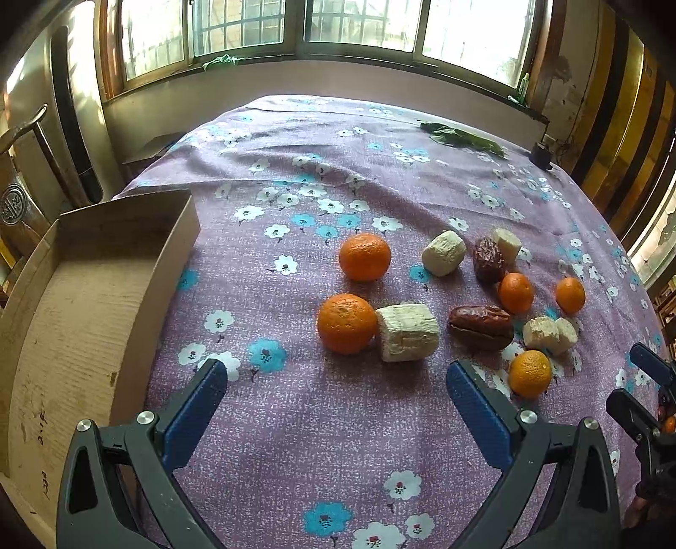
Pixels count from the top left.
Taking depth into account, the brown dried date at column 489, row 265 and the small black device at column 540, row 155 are 21.9 inches apart.
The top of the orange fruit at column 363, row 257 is 1.1 inches above the work surface.
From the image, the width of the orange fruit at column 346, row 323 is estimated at 1.3 inches.
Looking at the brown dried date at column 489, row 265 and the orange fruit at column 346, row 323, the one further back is the brown dried date.
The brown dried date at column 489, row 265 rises 0.9 inches from the work surface.
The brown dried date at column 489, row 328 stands 1.0 inches high.
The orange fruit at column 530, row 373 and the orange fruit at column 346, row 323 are 4.9 inches apart.
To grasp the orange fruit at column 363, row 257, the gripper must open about 1.4 inches.
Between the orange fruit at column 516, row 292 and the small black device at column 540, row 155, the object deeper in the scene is the small black device.
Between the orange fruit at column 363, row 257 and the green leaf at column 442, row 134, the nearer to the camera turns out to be the orange fruit.
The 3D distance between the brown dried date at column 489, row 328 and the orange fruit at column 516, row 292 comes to 2.1 inches.
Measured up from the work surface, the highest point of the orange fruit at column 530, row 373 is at 1.0 inches.
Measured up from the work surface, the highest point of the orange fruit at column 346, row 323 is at 1.0 inches.
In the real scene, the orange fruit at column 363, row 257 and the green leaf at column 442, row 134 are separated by 16.4 inches, point to point.
